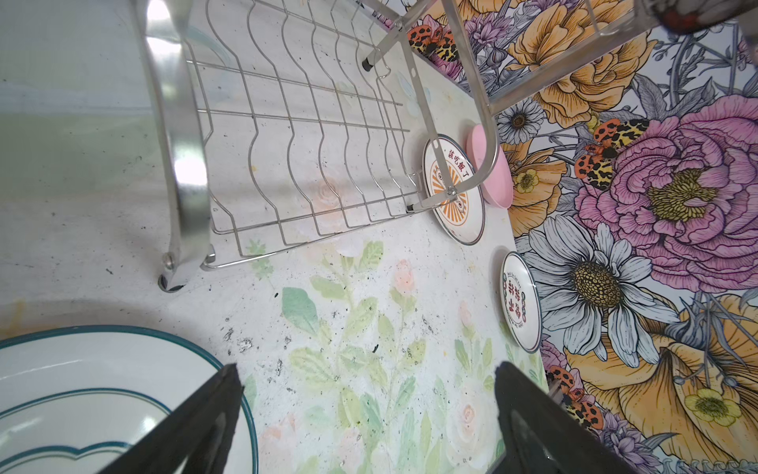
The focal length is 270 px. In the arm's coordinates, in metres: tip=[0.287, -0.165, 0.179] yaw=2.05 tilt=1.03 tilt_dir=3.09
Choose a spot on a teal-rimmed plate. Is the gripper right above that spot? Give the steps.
Teal-rimmed plate: at (103, 360)
Spot straight below the gripper: (230, 358)
Error right in the picture: about -0.076 m
Error up in the picture: about 0.002 m
Picture right, in the arm's axes = (cos(yaw), sin(yaw)) = (cos(2.05), sin(2.05)) = (-0.461, 0.887)
Picture up, in the arm's axes = (-sin(yaw), cos(yaw)) = (-0.887, -0.461)
Move = error right * picture right + error up * picture up = -0.076 * (-0.461, 0.887) + 0.002 * (-0.887, -0.461) = (0.033, -0.068) m
Goal = tip + move = (0.287, -0.165) + (0.033, -0.068) = (0.320, -0.233) m
Distance to move = sqrt(0.033^2 + (-0.068)^2) = 0.076 m
Lined up (within 0.02 m)? 0.076 >= 0.02, so no
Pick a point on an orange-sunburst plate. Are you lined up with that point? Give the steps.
Orange-sunburst plate: at (456, 212)
Spot straight below the gripper: (230, 358)
Error right in the picture: about 0.357 m
Error up in the picture: about 0.220 m
Picture right, in the arm's axes = (cos(yaw), sin(yaw)) = (cos(2.05), sin(2.05)) = (-0.461, 0.887)
Picture up, in the arm's axes = (-sin(yaw), cos(yaw)) = (-0.887, -0.461)
Move = error right * picture right + error up * picture up = 0.357 * (-0.461, 0.887) + 0.220 * (-0.887, -0.461) = (-0.360, 0.215) m
Goal = tip + move = (0.287, -0.165) + (-0.360, 0.215) = (-0.073, 0.050) m
Distance to move = sqrt((-0.360)^2 + 0.215^2) = 0.419 m
Lined up (within 0.02 m)? 0.419 >= 0.02, so no
